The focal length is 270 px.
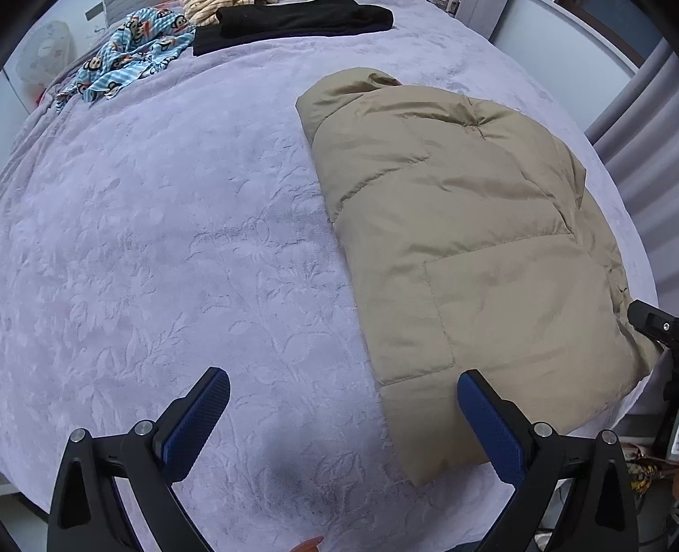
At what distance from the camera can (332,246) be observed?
26.2 centimetres

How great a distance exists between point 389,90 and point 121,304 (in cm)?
34.5

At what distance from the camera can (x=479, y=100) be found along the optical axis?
0.199 m

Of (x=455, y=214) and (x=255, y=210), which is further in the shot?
(x=255, y=210)

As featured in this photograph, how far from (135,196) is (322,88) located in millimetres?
267

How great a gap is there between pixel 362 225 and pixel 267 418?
168 mm

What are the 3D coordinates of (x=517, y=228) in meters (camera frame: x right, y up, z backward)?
(0.112, 0.031, -0.144)

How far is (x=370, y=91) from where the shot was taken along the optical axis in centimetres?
21.3

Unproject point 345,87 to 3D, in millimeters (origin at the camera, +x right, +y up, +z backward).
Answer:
(6, 187, -224)

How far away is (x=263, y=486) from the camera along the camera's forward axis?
174 mm

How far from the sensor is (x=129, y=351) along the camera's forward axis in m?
0.208

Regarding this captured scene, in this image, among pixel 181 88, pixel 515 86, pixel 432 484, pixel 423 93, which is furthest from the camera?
pixel 515 86

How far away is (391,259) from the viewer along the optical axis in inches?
6.22

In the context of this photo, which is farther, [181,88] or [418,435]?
[181,88]

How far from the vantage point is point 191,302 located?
234 millimetres

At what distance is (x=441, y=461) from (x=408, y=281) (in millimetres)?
108

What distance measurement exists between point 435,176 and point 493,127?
0.332 feet

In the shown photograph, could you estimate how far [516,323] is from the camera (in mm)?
127

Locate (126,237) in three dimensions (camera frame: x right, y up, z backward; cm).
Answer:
(-25.8, 5.1, -25.5)

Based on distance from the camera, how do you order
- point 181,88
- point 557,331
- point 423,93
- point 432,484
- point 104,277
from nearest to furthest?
point 557,331 → point 432,484 → point 423,93 → point 104,277 → point 181,88

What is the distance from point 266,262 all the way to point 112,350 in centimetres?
19.7

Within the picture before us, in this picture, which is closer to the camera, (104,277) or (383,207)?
(383,207)

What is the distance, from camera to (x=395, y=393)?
5.55 inches
